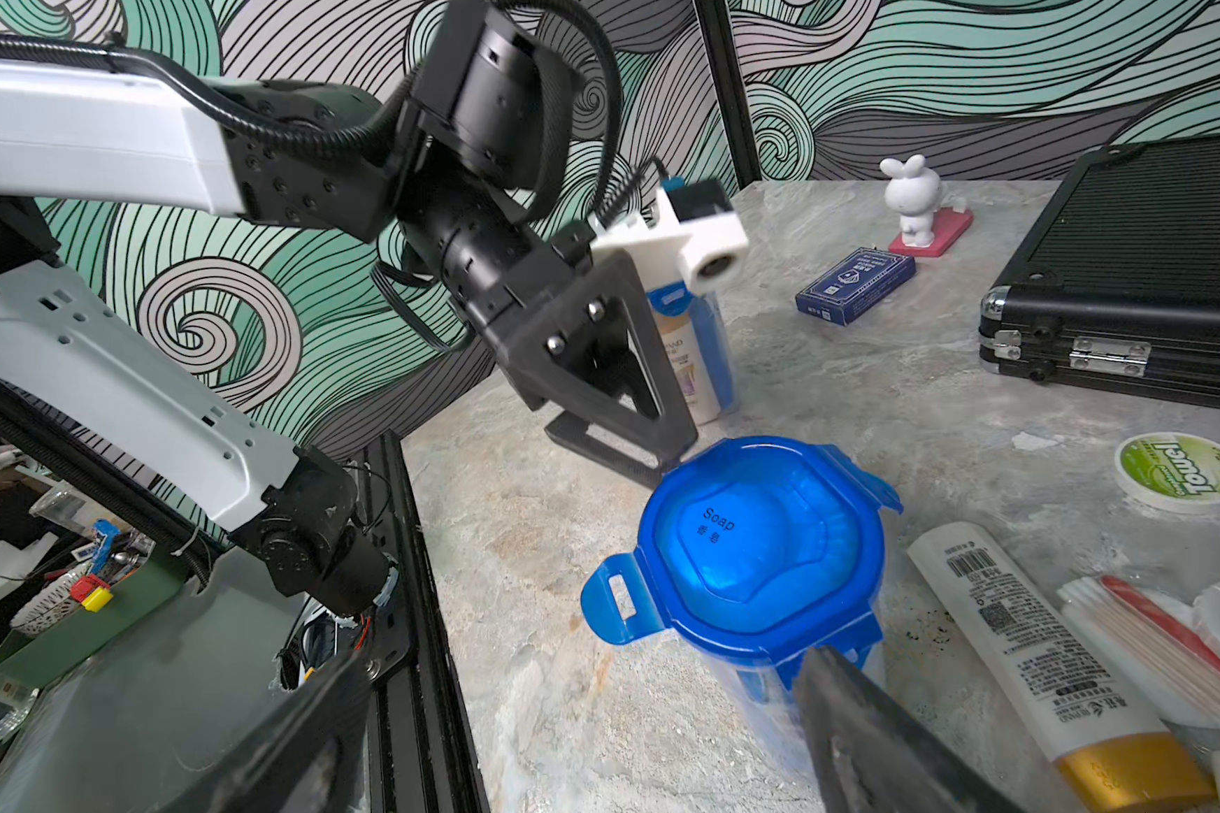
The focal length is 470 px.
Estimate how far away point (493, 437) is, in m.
0.59
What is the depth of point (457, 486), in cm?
54.6
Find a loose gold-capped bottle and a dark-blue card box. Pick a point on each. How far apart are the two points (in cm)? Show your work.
Loose gold-capped bottle: pixel (1024, 657), depth ≈ 21.3 cm
Dark-blue card box: pixel (858, 284), depth ≈ 46.5 cm
Offset in the image plane ≈ 23.0 cm
Depth offset = 46.5 − 21.3 = 25.2 cm
Distance = √(offset in the image plane² + depth offset²) = √(23.0² + 25.2²) = 34.1 cm
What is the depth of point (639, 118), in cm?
74.1
